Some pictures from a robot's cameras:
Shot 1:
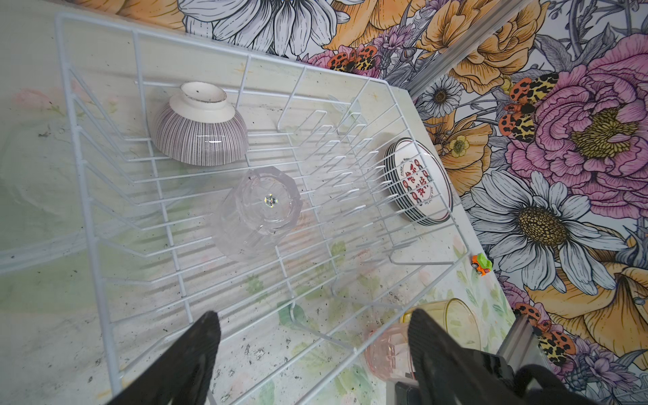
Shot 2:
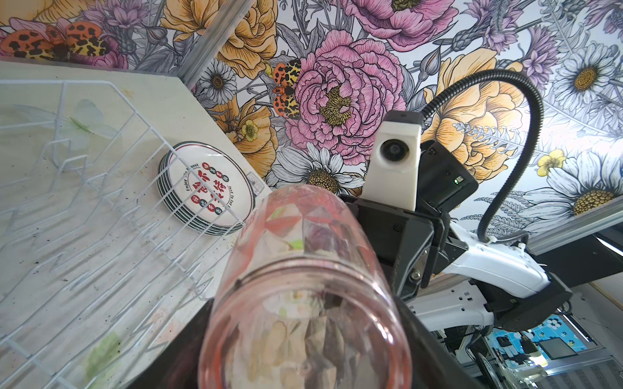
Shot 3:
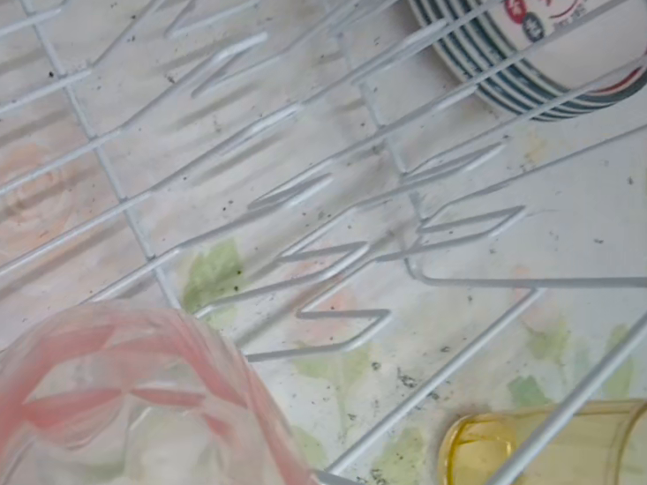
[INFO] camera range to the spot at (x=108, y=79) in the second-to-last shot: 0.44 metres
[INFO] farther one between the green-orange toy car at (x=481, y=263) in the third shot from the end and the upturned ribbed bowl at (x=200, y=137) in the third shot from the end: The green-orange toy car
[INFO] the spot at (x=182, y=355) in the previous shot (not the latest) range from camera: 0.07 metres
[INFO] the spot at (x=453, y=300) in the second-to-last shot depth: 0.42 metres
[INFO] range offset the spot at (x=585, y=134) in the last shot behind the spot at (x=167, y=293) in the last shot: 0.23 metres
